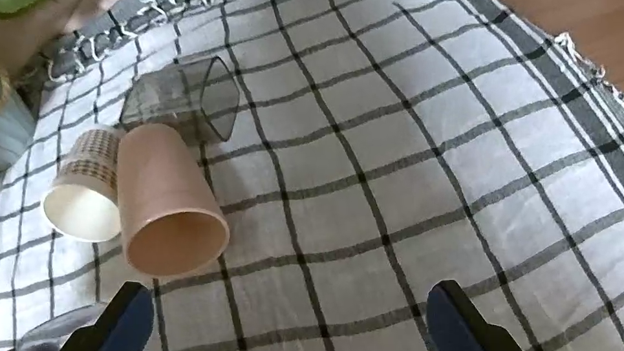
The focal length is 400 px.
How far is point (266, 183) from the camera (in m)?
0.310
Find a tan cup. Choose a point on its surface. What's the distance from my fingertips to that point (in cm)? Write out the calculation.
Where the fingertips would meet: pixel (290, 287), depth ≈ 12.9 cm
Tan cup: pixel (194, 229), depth ≈ 28.8 cm
Forward = object depth - fingertip depth = 28.8 - 12.9 = 15.9 cm
Right of the fingertips ≈ -6.9 cm
Down from the fingertips ≈ 0.2 cm
Straight-line distance = sqrt(forward^2 + right^2 + down^2) = sqrt(15.9^2 + (-6.9)^2 + 0.2^2) = 17.3 cm
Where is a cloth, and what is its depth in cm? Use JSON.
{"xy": [399, 150], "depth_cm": 28.9}
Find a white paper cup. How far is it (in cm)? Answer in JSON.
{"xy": [80, 202], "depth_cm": 29.2}
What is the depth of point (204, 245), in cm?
28.6
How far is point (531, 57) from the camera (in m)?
0.293
